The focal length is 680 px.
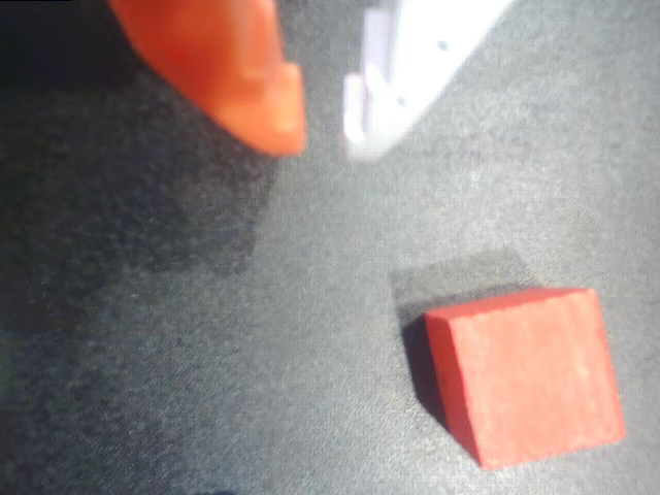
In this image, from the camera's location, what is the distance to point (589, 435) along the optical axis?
83 mm

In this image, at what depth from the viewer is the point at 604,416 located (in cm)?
8.3

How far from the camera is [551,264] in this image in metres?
0.098

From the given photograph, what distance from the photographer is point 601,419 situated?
0.083 metres

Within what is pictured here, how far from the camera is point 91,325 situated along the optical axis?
0.309 ft

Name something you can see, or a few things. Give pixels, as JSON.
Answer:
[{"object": "red-orange cube", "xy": [526, 376]}]

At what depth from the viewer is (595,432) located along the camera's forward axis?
0.271 feet

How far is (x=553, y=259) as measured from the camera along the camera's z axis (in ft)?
0.323

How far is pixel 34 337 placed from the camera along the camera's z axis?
93mm
